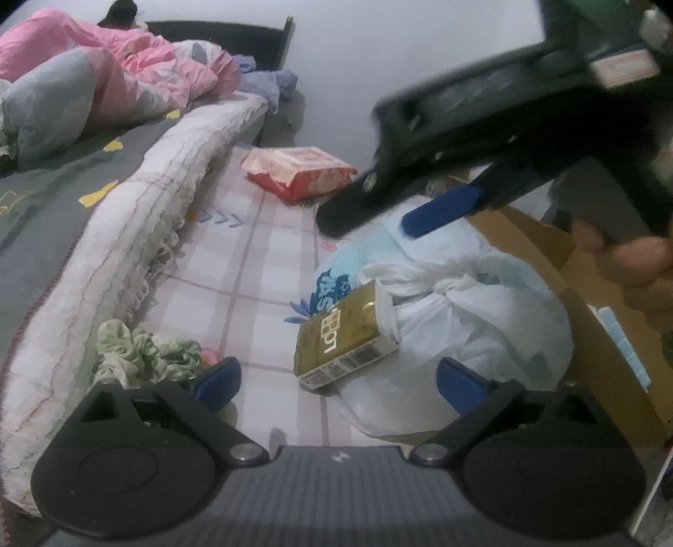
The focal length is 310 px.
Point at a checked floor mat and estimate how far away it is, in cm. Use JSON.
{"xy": [251, 269], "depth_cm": 30.3}
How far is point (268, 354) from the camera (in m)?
0.232
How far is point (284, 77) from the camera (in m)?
1.384
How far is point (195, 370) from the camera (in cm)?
17.8
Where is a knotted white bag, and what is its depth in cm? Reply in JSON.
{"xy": [470, 319], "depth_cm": 19.9}
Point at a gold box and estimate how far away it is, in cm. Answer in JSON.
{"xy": [342, 337], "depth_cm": 19.8}
